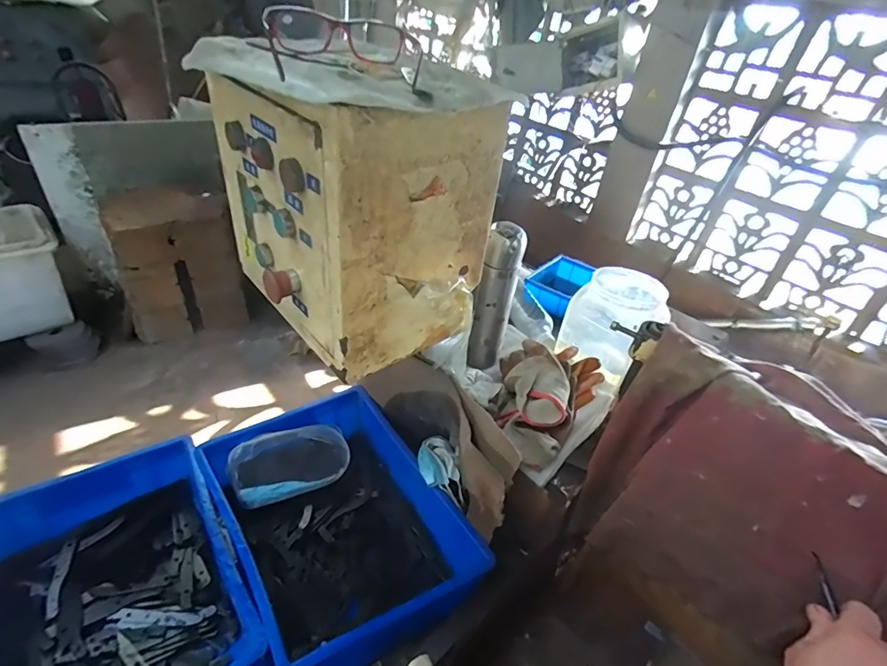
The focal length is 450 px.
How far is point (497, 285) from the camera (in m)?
0.665
